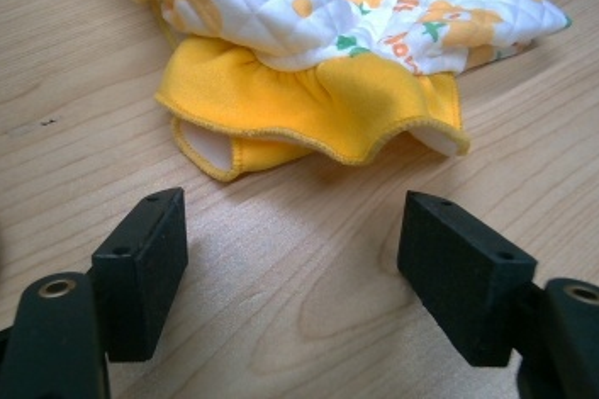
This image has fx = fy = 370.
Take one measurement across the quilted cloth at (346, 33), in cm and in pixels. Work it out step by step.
True span: about 13.4 cm
Opposite edges: (187, 33), (550, 33)
Span in the image = 550 - 187 = 363 px
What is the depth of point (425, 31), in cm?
12.1
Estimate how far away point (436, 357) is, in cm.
9.5
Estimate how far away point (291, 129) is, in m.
0.103
